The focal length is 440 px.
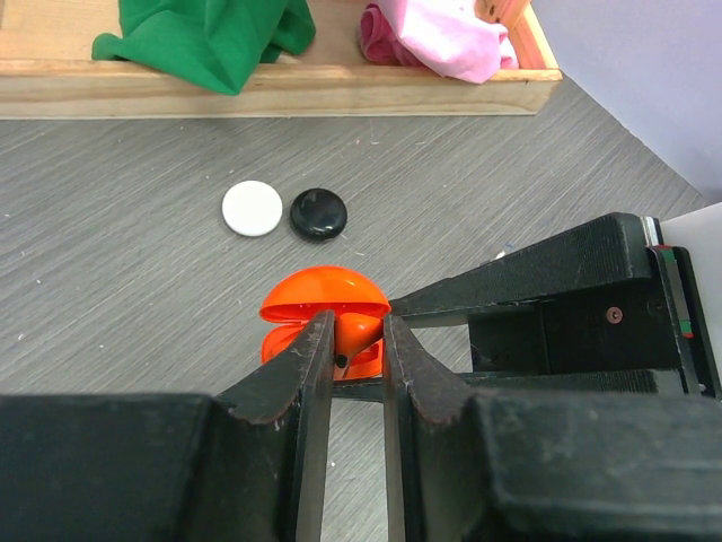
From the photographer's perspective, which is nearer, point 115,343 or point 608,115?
point 115,343

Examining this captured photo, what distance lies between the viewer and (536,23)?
485mm

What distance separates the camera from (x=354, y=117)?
44.8 cm

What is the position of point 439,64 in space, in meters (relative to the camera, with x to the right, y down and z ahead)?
(0.069, -0.182, 0.386)

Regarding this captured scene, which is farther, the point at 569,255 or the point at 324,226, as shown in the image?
the point at 324,226

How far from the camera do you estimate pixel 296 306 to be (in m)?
0.153

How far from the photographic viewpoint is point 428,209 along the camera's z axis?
1.393ft

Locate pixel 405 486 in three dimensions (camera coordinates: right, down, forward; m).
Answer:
(0.007, 0.034, 0.070)

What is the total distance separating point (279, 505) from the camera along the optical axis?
0.063 metres

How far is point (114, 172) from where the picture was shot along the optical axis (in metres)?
0.372

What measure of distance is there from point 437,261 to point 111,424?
0.382 meters

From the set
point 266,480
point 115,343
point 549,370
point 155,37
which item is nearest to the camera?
point 266,480

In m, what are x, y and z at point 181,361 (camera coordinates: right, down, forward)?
(-0.133, 0.066, 0.326)

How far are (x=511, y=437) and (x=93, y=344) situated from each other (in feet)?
1.158

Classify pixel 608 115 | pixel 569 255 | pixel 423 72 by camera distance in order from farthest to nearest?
1. pixel 608 115
2. pixel 423 72
3. pixel 569 255

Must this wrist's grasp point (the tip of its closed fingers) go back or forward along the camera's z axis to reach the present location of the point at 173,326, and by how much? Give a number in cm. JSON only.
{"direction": "forward", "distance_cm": 18.5}

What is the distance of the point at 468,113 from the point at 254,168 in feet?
0.793

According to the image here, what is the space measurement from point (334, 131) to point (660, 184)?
382 millimetres

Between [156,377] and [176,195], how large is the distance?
153 mm

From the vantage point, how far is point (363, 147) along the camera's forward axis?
17.18 inches

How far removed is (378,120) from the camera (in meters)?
0.454

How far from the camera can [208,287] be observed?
0.351 m

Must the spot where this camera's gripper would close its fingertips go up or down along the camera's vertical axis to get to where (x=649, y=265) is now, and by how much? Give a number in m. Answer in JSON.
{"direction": "up", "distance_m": 0.019}

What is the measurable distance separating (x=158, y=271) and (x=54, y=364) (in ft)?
0.310

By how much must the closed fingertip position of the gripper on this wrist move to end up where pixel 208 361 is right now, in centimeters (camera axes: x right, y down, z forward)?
(-11.2, 5.0, 18.0)

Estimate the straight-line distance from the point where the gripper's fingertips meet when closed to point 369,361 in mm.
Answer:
21

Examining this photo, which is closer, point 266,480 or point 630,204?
point 266,480
